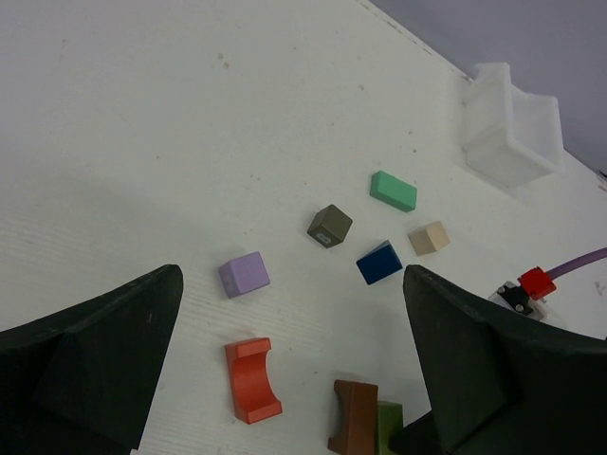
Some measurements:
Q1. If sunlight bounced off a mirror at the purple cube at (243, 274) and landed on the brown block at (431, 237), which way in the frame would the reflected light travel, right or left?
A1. right

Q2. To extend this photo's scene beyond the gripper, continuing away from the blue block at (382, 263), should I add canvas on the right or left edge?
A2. left

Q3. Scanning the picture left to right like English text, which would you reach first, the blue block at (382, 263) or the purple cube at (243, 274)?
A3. the purple cube

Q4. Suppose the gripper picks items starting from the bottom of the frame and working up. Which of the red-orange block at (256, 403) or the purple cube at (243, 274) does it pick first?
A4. the red-orange block

